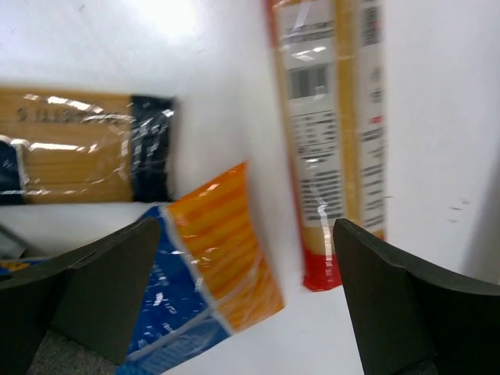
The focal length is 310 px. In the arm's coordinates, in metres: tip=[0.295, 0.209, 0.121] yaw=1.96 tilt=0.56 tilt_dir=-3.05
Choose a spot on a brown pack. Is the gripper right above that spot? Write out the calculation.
Brown pack: at (79, 144)
Where the gripper would land: (235, 193)
Gap right in the image ~ -0.095 m
Gap up in the image ~ 0.028 m
Image right, in the arm's axes = (cos(yaw), sin(yaw)) = (cos(1.96), sin(1.96)) = (-0.379, 0.925)
Image up, in the arm's axes = (-sin(yaw), cos(yaw)) = (-0.925, -0.379)
Move = gap right * image right + gap up * image up = -0.095 * (-0.379, 0.925) + 0.028 * (-0.925, -0.379) = (0.010, -0.098) m
New position = tip + move = (0.295, 0.209) + (0.010, -0.098) = (0.305, 0.111) m
Distance to move = sqrt(0.010**2 + (-0.098)**2) = 0.099 m
Lined up (within 0.02 m)? 0.099 >= 0.02, so no
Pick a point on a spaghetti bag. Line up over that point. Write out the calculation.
Spaghetti bag: at (336, 132)
Where the gripper would land: (235, 193)
Gap right in the image ~ 0.076 m
Gap up in the image ~ 0.030 m
Image right, in the arm's axes = (cos(yaw), sin(yaw)) = (cos(1.96), sin(1.96)) = (-0.379, 0.925)
Image up, in the arm's axes = (-sin(yaw), cos(yaw)) = (-0.925, -0.379)
Move = gap right * image right + gap up * image up = 0.076 * (-0.379, 0.925) + 0.030 * (-0.925, -0.379) = (-0.057, 0.059) m
New position = tip + move = (0.295, 0.209) + (-0.057, 0.059) = (0.238, 0.268) m
Distance to move = sqrt((-0.057)**2 + 0.059**2) = 0.082 m
Lined up already (within 0.02 m)? 0.082 >= 0.02, so no
